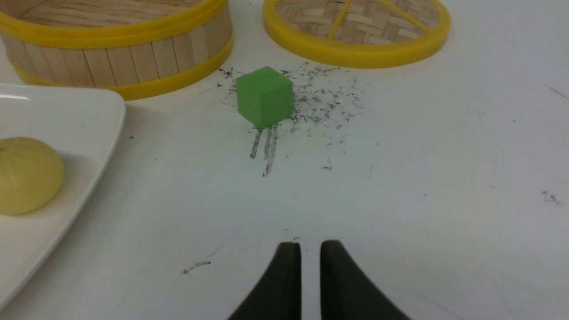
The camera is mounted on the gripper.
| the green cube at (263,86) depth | 13 inches |
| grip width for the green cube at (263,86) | 2 inches |
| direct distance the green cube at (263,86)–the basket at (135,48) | 4 inches |
